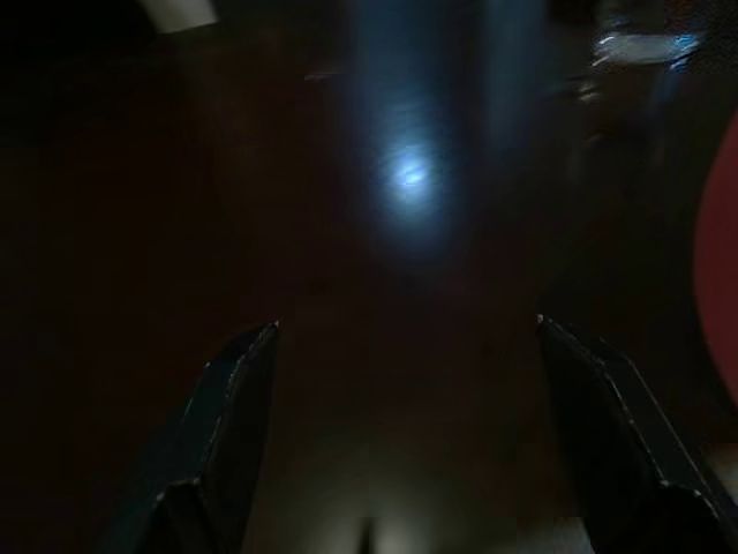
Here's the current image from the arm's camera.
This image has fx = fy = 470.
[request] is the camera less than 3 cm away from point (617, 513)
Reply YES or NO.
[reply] NO
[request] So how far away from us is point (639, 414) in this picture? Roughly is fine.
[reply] approximately 7 cm
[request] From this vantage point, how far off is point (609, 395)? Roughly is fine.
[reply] approximately 8 cm
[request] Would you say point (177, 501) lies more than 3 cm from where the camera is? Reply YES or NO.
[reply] YES
